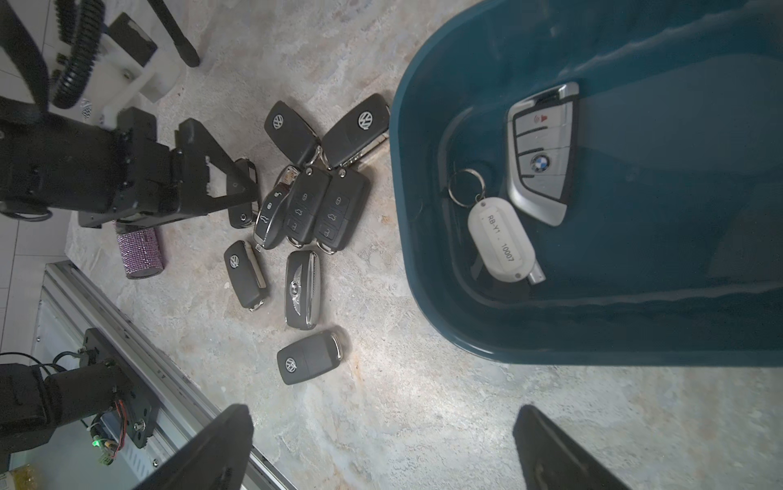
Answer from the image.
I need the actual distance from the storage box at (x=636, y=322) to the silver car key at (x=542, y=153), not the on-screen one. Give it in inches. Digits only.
4.0

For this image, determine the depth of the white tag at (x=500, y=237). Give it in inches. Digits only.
7.1

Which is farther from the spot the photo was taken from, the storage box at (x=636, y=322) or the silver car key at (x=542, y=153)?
silver car key

